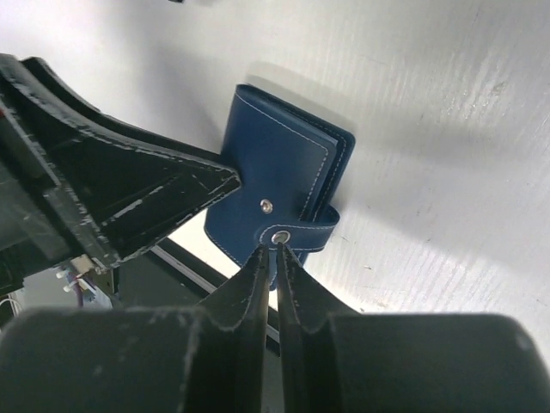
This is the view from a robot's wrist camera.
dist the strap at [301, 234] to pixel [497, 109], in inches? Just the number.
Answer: 3.7
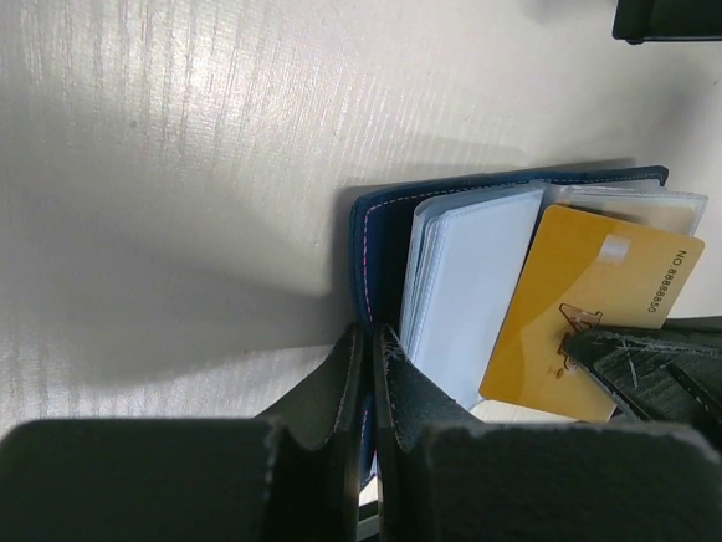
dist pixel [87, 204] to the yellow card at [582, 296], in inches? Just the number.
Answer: 6.3
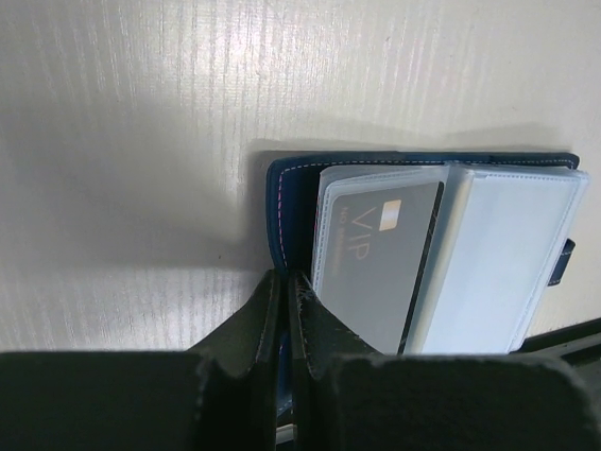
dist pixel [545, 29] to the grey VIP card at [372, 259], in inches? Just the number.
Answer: 3.9
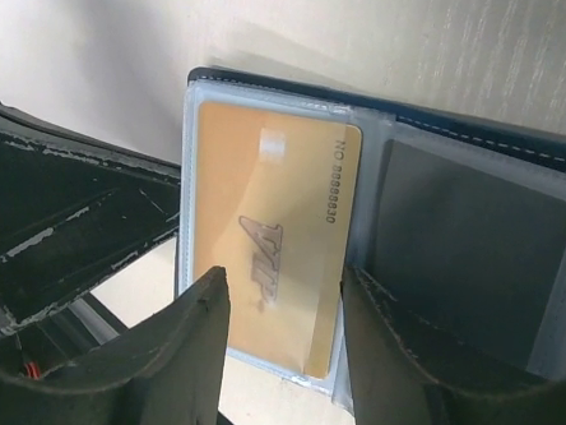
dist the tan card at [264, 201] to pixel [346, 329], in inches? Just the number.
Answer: 1.9
